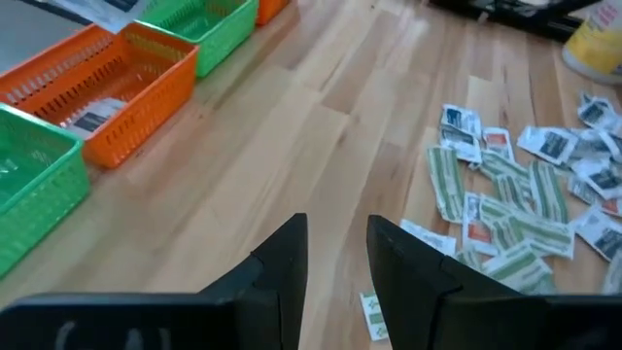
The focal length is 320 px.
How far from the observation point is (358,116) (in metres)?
0.371

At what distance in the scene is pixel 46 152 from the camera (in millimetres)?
254

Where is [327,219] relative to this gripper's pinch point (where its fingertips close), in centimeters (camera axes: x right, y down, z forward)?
(0.3, 1.8, 17.4)

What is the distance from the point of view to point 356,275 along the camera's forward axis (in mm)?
256

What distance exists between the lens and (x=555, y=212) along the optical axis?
318 mm

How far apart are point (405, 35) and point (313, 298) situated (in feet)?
1.432

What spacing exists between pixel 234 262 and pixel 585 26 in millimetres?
613

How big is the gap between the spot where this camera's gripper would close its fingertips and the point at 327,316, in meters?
0.150

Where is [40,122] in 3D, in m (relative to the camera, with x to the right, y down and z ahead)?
(-0.203, -0.041, 0.232)

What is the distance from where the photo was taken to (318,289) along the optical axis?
0.806 feet

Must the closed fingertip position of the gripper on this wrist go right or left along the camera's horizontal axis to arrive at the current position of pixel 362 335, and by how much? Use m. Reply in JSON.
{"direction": "right", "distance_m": 0.026}

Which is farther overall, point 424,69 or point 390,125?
point 424,69

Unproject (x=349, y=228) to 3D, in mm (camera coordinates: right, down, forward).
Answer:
(32, 46, 281)

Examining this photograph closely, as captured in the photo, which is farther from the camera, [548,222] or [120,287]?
[548,222]

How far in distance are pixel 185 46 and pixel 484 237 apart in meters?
0.347

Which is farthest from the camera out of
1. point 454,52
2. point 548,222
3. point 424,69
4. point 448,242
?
point 454,52

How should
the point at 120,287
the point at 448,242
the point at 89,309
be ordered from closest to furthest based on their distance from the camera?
1. the point at 89,309
2. the point at 120,287
3. the point at 448,242

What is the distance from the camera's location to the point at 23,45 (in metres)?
1.645

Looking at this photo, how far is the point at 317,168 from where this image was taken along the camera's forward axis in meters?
0.316

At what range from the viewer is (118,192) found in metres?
0.273

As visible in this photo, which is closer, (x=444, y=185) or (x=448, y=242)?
(x=448, y=242)

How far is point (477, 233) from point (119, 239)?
31.1 cm

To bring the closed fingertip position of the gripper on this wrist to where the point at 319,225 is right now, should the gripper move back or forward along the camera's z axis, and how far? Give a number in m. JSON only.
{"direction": "forward", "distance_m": 0.170}

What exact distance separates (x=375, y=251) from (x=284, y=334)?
4.0 centimetres

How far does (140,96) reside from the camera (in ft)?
0.882

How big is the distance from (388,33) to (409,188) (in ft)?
0.985

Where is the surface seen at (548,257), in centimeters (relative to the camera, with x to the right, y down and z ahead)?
(21.7, 7.3, 28.6)
